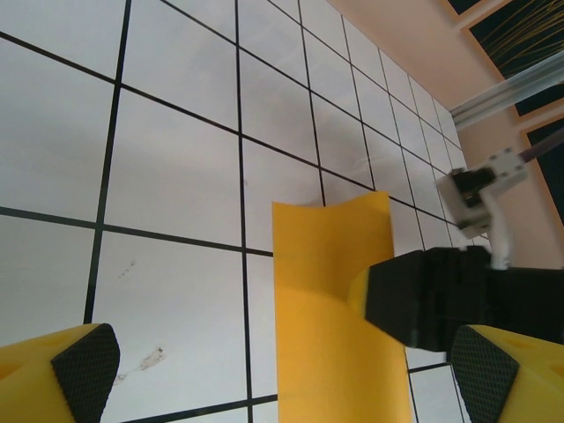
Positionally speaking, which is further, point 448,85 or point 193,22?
point 448,85

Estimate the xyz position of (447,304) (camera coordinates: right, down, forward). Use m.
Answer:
(0.096, 0.052, 0.199)

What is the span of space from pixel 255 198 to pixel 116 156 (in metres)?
0.107

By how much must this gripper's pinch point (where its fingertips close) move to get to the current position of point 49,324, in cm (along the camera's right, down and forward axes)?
(-11.0, 1.8, 6.9)

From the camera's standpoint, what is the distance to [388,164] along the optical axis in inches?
18.52

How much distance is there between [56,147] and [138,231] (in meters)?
0.063

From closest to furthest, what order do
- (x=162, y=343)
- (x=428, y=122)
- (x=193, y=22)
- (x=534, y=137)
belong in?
(x=162, y=343), (x=193, y=22), (x=428, y=122), (x=534, y=137)

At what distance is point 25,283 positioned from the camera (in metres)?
0.161

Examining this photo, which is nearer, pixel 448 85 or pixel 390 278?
pixel 390 278

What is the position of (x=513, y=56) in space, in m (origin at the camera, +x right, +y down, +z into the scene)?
(0.468, -0.315, 0.693)

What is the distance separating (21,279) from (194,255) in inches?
3.63

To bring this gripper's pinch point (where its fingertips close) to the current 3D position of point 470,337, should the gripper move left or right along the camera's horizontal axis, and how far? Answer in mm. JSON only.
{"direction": "right", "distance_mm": 46}

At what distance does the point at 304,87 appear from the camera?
387mm

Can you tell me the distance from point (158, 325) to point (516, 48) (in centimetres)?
81.1

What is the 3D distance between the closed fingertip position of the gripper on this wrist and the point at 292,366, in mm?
175

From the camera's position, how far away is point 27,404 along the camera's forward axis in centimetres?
6.4

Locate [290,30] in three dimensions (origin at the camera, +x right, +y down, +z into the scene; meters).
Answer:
(0.012, -0.214, 0.406)

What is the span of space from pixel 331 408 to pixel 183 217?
176 millimetres

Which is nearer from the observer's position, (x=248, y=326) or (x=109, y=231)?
(x=109, y=231)

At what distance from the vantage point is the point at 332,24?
0.495 meters

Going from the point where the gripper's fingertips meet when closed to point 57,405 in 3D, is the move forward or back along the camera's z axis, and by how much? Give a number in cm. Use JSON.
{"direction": "back", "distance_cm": 2.2}

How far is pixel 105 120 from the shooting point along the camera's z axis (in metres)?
0.214

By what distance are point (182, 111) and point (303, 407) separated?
0.758ft

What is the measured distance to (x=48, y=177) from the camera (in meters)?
0.182

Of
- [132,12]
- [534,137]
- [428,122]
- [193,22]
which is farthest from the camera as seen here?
[534,137]

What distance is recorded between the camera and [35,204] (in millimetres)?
174

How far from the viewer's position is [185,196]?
0.776 feet
